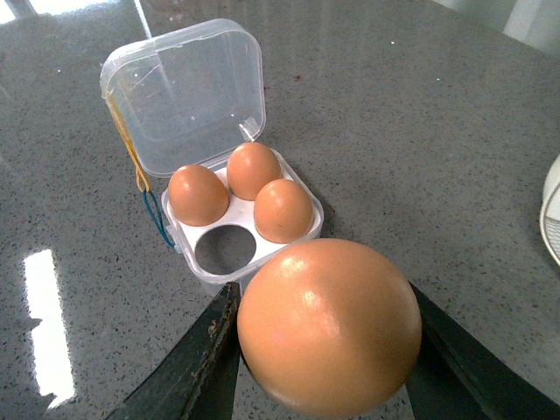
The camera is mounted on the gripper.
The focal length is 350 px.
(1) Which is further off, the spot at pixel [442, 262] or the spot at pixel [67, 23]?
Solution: the spot at pixel [67, 23]
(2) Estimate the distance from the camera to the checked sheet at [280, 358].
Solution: no checked sheet in this image
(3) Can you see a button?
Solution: no
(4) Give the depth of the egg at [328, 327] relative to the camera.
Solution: about 6.8 centimeters
